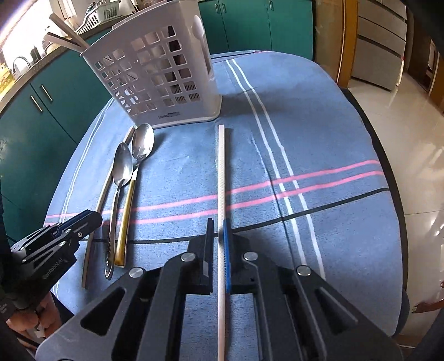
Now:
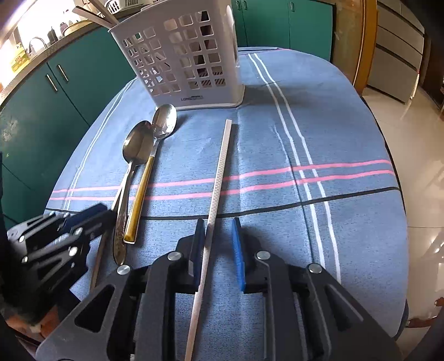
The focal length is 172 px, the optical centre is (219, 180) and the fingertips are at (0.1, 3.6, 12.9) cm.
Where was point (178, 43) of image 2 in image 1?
[148, 62]
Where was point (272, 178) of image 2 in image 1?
[251, 194]
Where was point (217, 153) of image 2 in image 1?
[195, 171]
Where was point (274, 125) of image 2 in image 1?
[252, 136]
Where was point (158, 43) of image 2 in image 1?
[128, 63]
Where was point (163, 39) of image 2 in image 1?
[133, 59]
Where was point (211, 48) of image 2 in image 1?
[181, 64]
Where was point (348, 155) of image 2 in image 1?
[330, 161]
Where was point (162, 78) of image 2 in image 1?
[137, 97]
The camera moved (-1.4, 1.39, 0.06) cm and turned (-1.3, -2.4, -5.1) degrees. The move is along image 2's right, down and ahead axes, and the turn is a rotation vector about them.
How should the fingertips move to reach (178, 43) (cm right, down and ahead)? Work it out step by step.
In image 1: (148, 62)
Lens distortion: too large to triangulate
Estimated depth: about 13.9 cm
Right of the camera: about -4.5 cm
Down from the camera: about -14.9 cm
From the fingertips = (right, down, depth) - fingertips = (-4.5, -14.9, 13.9) - (0.1, 3.6, 12.9) = (-4.6, -18.5, 1.0) cm
If I closed now, would that point be between the fingertips? no
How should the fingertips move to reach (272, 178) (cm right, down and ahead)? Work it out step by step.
In image 1: (251, 194)
Lens distortion: too large to triangulate
Estimated depth: about 14.8 cm
Right of the camera: about 4.8 cm
Down from the camera: about -0.2 cm
From the fingertips = (right, down, depth) - fingertips = (4.8, -0.2, 14.8) - (0.1, 3.6, 12.9) = (4.7, -3.8, 1.9) cm
If I closed now, would that point be between the fingertips? no
